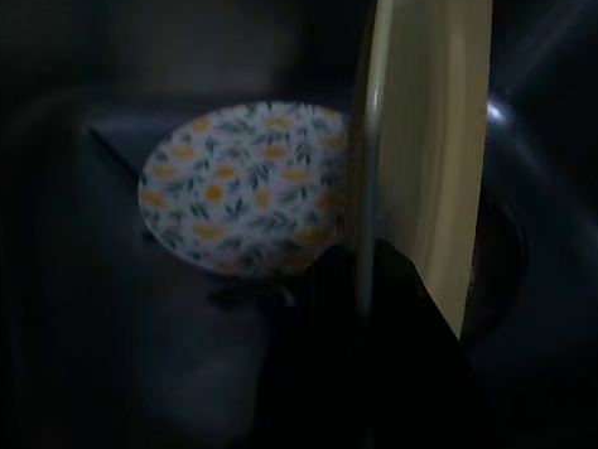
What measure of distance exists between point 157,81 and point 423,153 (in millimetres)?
216

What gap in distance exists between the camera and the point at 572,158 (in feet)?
1.389

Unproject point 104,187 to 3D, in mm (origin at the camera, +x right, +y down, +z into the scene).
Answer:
(-125, -24, 336)

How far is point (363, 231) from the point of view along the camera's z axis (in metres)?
0.082

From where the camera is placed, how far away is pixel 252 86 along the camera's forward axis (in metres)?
0.388

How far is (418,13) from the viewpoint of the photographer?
0.181 m

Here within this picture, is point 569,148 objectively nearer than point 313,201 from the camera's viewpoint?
No

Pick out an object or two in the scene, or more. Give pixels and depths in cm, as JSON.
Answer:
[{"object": "small floral plate", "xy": [241, 183], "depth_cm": 33.7}]

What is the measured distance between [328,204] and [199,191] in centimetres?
8.5

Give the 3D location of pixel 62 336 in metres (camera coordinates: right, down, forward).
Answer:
(-0.124, 0.059, 0.278)

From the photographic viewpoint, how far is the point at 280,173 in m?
0.348

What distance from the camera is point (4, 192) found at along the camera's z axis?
0.977 feet

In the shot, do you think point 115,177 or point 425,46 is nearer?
point 425,46

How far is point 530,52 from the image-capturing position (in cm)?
42.2

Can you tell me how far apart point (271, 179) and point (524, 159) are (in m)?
0.241

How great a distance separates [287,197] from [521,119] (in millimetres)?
248

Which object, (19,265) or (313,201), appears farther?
(313,201)

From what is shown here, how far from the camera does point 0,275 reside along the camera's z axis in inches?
10.83
